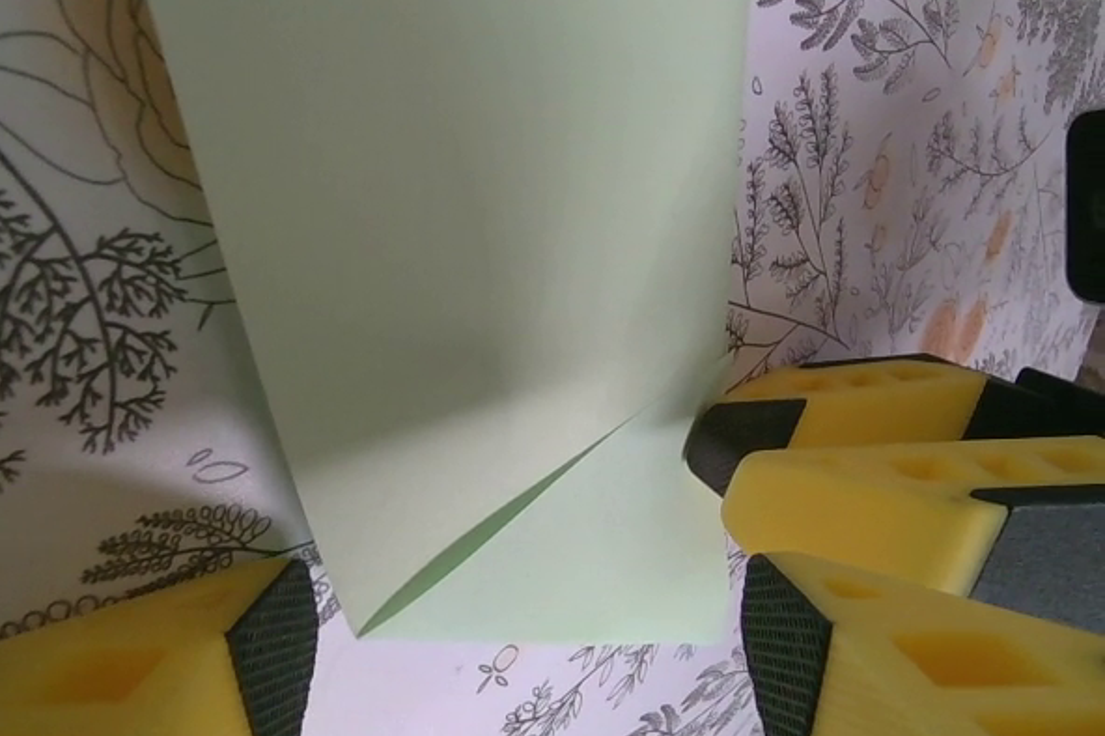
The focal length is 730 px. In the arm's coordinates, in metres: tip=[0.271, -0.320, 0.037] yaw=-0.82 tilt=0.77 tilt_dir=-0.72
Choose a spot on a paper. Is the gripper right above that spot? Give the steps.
Paper: at (460, 84)
Spot straight below the gripper: (426, 513)
Offset right in the picture ~ 0.009 m
Offset up in the picture ~ 0.060 m
Picture right, in the arm's axes = (cos(yaw), sin(yaw)) = (cos(-0.82), sin(-0.82)) = (0.682, -0.731)
Picture up, in the arm's axes = (-sin(yaw), cos(yaw)) = (0.731, 0.682)
Move = offset right * picture right + offset up * picture up = 0.009 * (0.682, -0.731) + 0.060 * (0.731, 0.682) = (0.050, 0.034) m
Goal = tip + move = (0.271, -0.320) + (0.050, 0.034) = (0.321, -0.286) m
Distance to move = sqrt(0.050**2 + 0.034**2) = 0.060 m
Lined up (within 0.02 m)? 0.060 >= 0.02, so no
